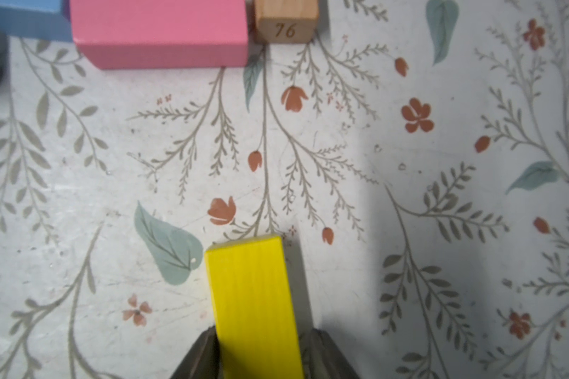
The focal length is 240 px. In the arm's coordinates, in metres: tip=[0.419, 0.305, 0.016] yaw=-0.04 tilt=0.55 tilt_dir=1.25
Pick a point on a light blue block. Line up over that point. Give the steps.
Light blue block: pixel (26, 18)
Going straight down, the gripper lands at: (268, 344)
Gap right in the picture ≈ -0.090 m
Gap up in the picture ≈ 0.112 m
Picture right, in the arm's axes = (cos(yaw), sin(yaw)) = (cos(-0.04), sin(-0.04)) = (0.999, -0.040)
Picture up, in the arm's axes = (-sin(yaw), cos(yaw)) = (0.040, 0.999)
Move = gap right × picture right + gap up × picture up = -0.090 × (0.999, -0.040) + 0.112 × (0.040, 0.999) = (-0.085, 0.115) m
Target = tip + move = (0.419, 0.305) + (-0.085, 0.115) = (0.334, 0.420) m
Length of the move = √((-0.085)² + 0.115²) = 0.143 m
Lined up before the move (within 0.02 m)? 0.143 ≥ 0.02, so no
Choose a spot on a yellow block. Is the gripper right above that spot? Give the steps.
Yellow block: pixel (245, 266)
Going straight down, the gripper lands at: (268, 344)
Gap right in the picture ≈ -0.011 m
Gap up in the picture ≈ 0.031 m
Picture right, in the arm's axes = (cos(yaw), sin(yaw)) = (cos(-0.04), sin(-0.04)) = (0.999, -0.040)
Picture up, in the arm's axes = (-sin(yaw), cos(yaw)) = (0.040, 0.999)
Move = gap right × picture right + gap up × picture up = -0.011 × (0.999, -0.040) + 0.031 × (0.040, 0.999) = (-0.010, 0.031) m
Target = tip + move = (0.419, 0.305) + (-0.010, 0.031) = (0.409, 0.336) m
Length of the move = √((-0.010)² + 0.031²) = 0.033 m
Lined up (within 0.02 m)? 0.033 ≥ 0.02, so no
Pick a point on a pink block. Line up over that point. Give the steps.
Pink block: pixel (132, 34)
Going straight down, the gripper lands at: (268, 344)
Gap right in the picture ≈ -0.052 m
Gap up in the picture ≈ 0.107 m
Picture right, in the arm's axes = (cos(yaw), sin(yaw)) = (cos(-0.04), sin(-0.04)) = (0.999, -0.040)
Picture up, in the arm's axes = (-sin(yaw), cos(yaw)) = (0.040, 0.999)
Move = gap right × picture right + gap up × picture up = -0.052 × (0.999, -0.040) + 0.107 × (0.040, 0.999) = (-0.048, 0.109) m
Target = tip + move = (0.419, 0.305) + (-0.048, 0.109) = (0.371, 0.414) m
Length of the move = √((-0.048)² + 0.109²) = 0.119 m
Lined up before the move (within 0.02 m)? 0.119 ≥ 0.02, so no
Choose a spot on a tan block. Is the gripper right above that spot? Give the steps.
Tan block: pixel (285, 18)
Going straight down, the gripper lands at: (268, 344)
Gap right in the picture ≈ 0.003 m
Gap up in the picture ≈ 0.120 m
Picture right, in the arm's axes = (cos(yaw), sin(yaw)) = (cos(-0.04), sin(-0.04)) = (0.999, -0.040)
Picture up, in the arm's axes = (-sin(yaw), cos(yaw)) = (0.040, 0.999)
Move = gap right × picture right + gap up × picture up = 0.003 × (0.999, -0.040) + 0.120 × (0.040, 0.999) = (0.008, 0.120) m
Target = tip + move = (0.419, 0.305) + (0.008, 0.120) = (0.427, 0.425) m
Length of the move = √(0.008² + 0.120²) = 0.120 m
Lined up (within 0.02 m)? 0.120 ≥ 0.02, so no
